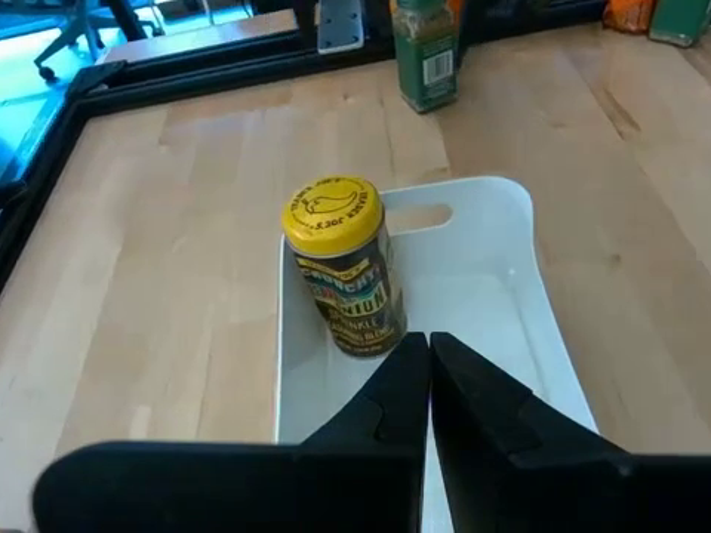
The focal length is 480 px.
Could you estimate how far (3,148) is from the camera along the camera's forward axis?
2.268 m

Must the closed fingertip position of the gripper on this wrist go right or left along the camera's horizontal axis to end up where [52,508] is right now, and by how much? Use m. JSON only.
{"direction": "left", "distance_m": 0.036}

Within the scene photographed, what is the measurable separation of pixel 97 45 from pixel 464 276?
308.1cm

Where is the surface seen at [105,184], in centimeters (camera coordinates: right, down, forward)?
(-24.1, -8.0, 46.8)

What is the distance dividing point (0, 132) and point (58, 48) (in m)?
0.644

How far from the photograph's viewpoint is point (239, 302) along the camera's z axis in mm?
349

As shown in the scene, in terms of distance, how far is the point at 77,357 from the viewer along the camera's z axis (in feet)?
1.130

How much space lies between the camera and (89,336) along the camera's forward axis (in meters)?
0.354

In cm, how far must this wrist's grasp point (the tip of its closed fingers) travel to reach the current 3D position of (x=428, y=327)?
19.9

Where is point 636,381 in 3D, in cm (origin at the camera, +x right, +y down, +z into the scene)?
(15.7, 6.4, 26.2)

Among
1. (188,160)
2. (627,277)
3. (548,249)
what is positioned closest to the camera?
(627,277)

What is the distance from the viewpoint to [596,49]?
1.524ft

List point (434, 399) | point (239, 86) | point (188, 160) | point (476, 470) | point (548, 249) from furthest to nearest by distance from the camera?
1. point (239, 86)
2. point (188, 160)
3. point (548, 249)
4. point (434, 399)
5. point (476, 470)

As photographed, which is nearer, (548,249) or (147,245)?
(548,249)

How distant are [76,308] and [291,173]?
0.204m

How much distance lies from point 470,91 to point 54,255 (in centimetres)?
40.5

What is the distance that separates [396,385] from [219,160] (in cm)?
42.4

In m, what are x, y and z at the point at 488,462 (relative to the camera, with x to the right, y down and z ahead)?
(0.018, 0.026, 0.063)

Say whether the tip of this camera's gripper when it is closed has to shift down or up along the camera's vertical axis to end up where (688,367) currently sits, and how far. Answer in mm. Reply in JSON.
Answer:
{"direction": "down", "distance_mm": 37}

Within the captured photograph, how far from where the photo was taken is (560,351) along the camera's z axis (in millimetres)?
229

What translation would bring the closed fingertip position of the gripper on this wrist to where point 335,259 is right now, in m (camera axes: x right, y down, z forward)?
(-0.022, -0.023, 0.116)

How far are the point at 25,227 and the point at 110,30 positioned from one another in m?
2.856

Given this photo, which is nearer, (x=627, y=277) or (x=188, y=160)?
(x=627, y=277)

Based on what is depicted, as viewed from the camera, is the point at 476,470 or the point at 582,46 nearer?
the point at 476,470

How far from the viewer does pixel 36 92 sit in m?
2.581

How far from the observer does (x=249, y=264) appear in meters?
0.371

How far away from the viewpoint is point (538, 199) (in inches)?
14.13
